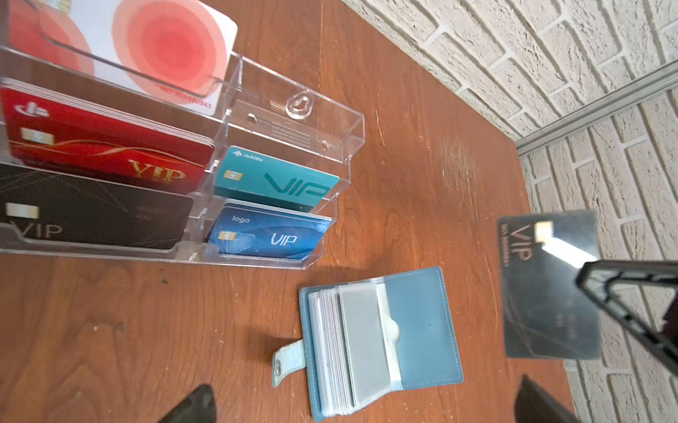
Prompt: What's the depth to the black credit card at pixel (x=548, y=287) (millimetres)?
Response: 170

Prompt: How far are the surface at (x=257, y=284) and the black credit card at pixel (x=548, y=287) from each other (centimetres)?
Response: 21.4

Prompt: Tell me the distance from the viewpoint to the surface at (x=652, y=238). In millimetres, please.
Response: 539

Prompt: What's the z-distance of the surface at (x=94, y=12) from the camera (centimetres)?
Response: 16.5

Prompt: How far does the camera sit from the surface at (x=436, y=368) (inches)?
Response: 10.9

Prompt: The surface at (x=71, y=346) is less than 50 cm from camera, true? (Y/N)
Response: Y

